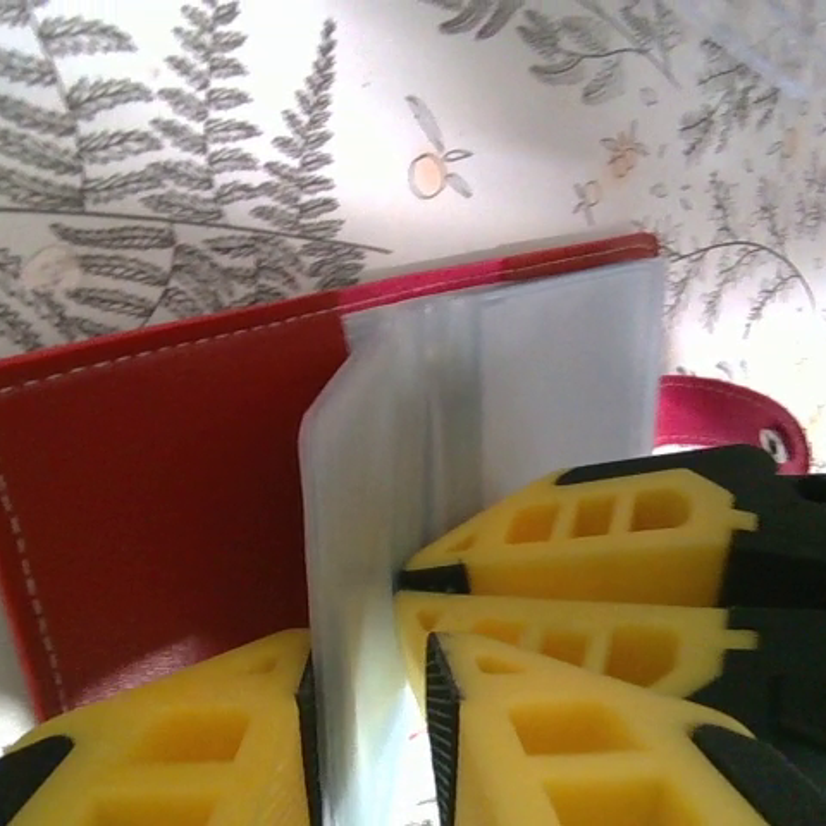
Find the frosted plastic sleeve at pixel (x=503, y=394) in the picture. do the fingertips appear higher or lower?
lower
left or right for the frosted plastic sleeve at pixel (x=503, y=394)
right
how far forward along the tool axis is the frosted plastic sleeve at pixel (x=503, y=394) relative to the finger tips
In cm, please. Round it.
6 cm
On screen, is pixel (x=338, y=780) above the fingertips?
no
